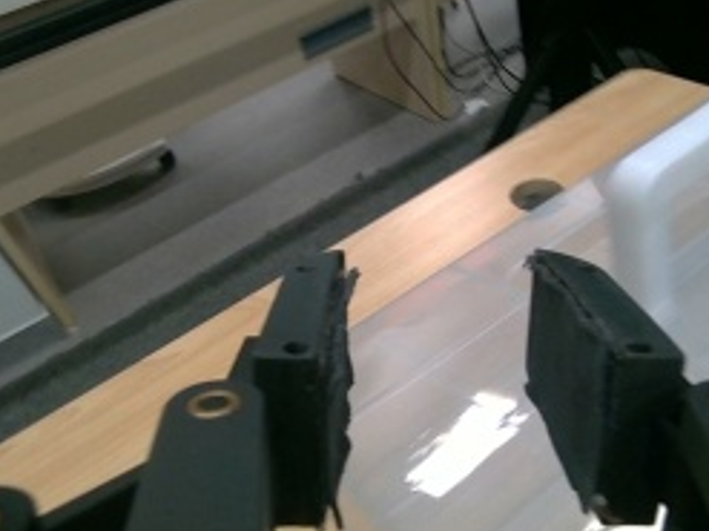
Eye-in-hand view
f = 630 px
### Depth estimate for the spot at pixel (449, 55), please. Measure in cm.
In camera coordinates, the spot at pixel (449, 55) has a depth of 190cm.

### Distance of the spot at pixel (248, 285) from the lens? Measure in cm.
From the lens, the spot at pixel (248, 285) is about 151cm away.

### the spot at pixel (67, 365) vs the spot at pixel (84, 529), which is further away
Of the spot at pixel (67, 365) and the spot at pixel (84, 529), the one farther from the camera is the spot at pixel (67, 365).

### Is the spot at pixel (690, 469) more in the foreground than the spot at pixel (213, 53)? Answer yes or no.
Yes.

### What depth does the camera see the spot at pixel (170, 199) at? Measure in cm.
The spot at pixel (170, 199) appears at a camera distance of 186cm.

### Estimate the true distance between the spot at pixel (690, 469) and the spot at pixel (248, 285). Measure in cm.
Measured in 3D, the distance from the spot at pixel (690, 469) to the spot at pixel (248, 285) is 147cm.

